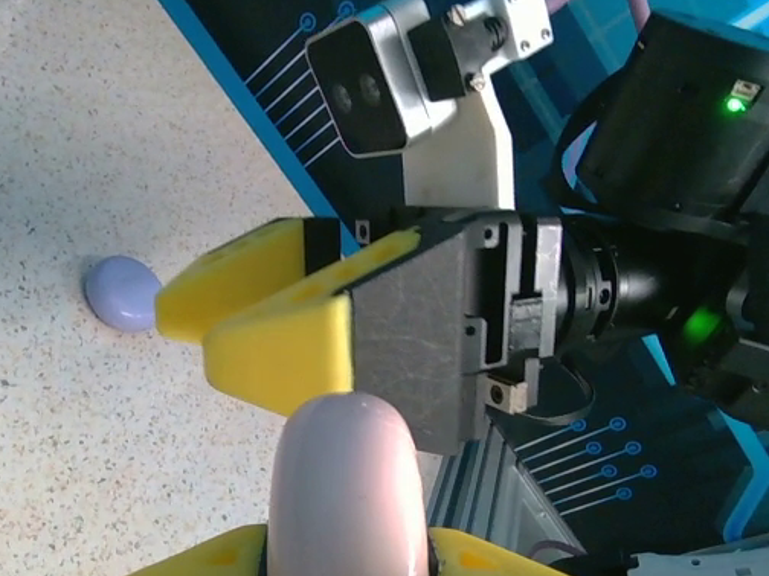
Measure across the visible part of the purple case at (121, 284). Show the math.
Actual size ≈ 4.6 cm
Edges: (112, 328), (127, 256)
Size in the image = √((127 − 112)² + (328 − 256)²) = 74 px
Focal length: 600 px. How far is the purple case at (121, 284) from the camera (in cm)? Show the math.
Distance = focal length × actual size / size in the image = 600 × 4.6 / 74 = 37.3 cm
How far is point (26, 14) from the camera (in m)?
0.424
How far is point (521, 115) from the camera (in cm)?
57.7
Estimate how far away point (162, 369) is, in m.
0.373
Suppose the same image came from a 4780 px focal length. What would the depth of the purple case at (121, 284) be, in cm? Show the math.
Distance = focal length × actual size / size in the image = 4780 × 4.6 / 74 = 297.1 cm
